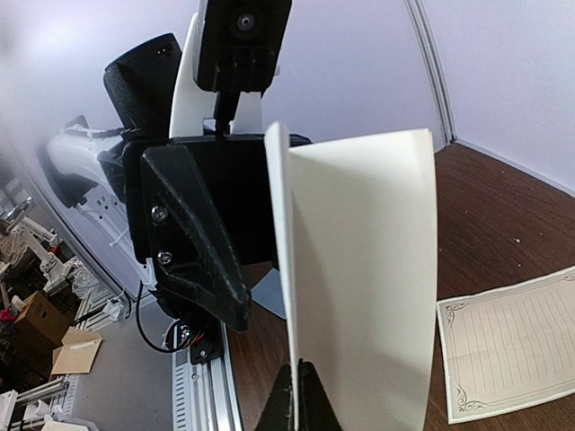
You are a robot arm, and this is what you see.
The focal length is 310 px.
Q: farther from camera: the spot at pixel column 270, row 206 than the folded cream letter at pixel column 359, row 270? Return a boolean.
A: true
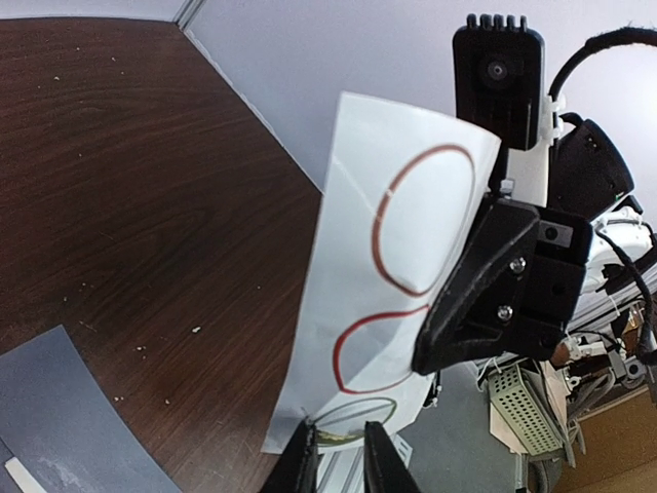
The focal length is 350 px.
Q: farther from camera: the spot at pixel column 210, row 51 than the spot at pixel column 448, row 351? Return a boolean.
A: true
